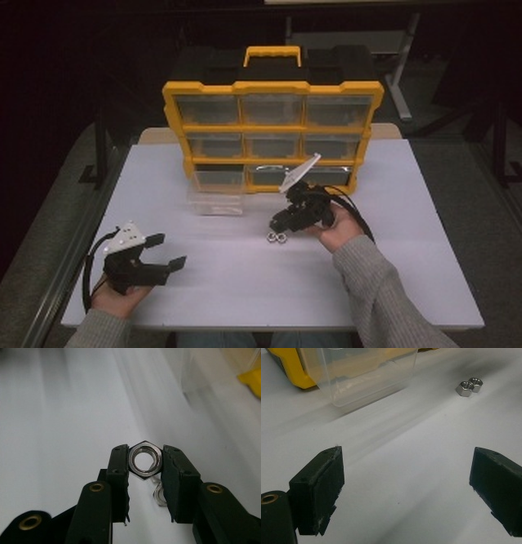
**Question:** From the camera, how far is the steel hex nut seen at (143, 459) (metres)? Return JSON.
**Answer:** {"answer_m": 0.189}

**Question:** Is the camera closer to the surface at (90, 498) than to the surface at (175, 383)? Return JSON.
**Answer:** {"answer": true}

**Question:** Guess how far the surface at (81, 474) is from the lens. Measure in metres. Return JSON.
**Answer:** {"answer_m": 0.195}

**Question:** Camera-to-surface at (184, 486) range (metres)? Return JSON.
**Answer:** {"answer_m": 0.073}

